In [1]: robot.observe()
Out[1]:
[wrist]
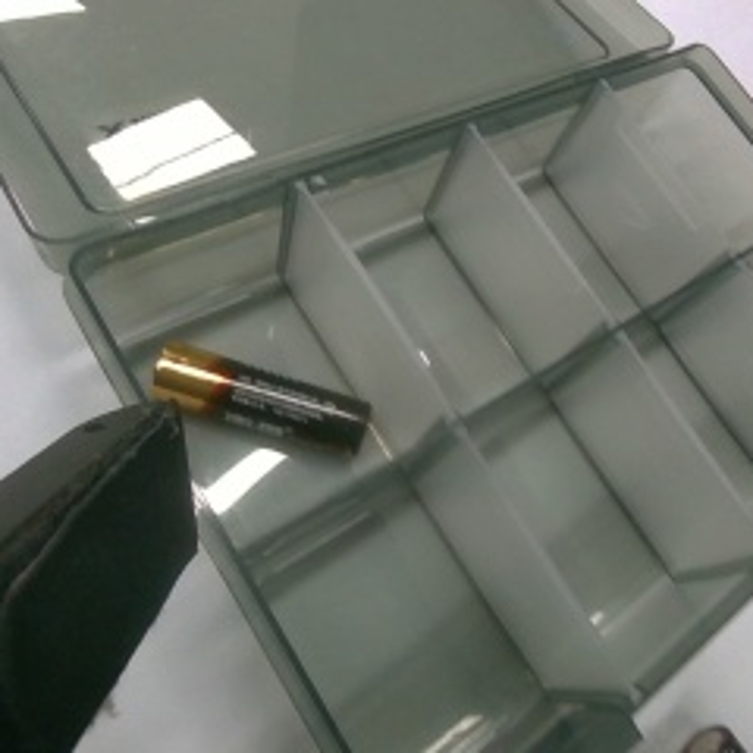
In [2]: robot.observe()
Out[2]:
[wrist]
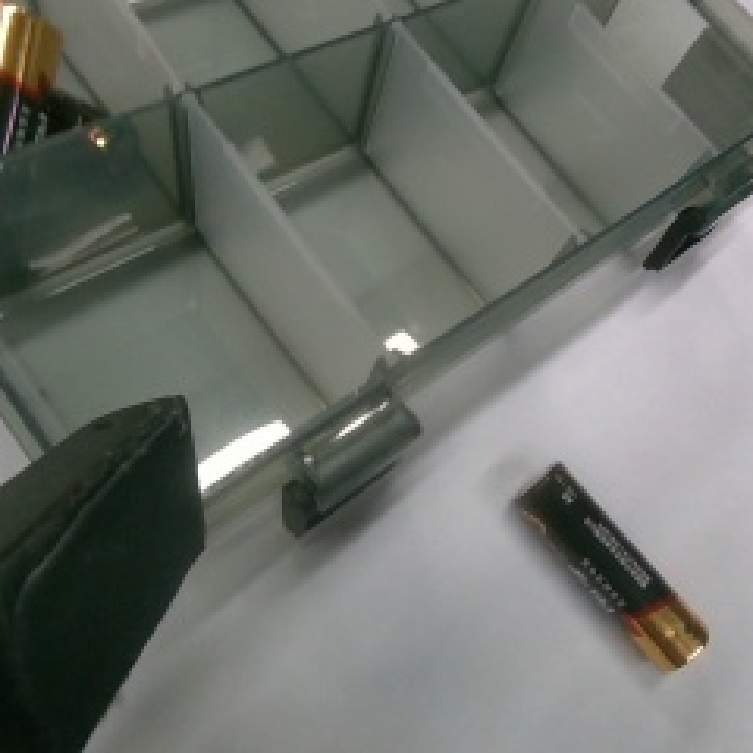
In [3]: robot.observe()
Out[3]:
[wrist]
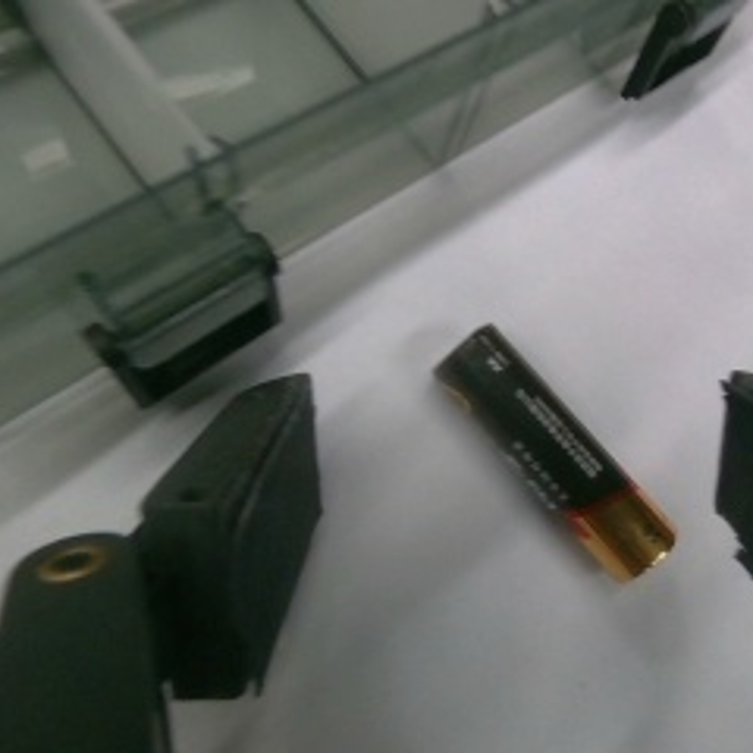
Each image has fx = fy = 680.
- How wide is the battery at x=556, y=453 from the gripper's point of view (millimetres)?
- 14 mm
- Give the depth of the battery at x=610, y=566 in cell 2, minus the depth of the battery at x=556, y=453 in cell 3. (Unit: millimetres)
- 30 mm
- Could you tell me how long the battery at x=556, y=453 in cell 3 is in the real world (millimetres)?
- 49 mm
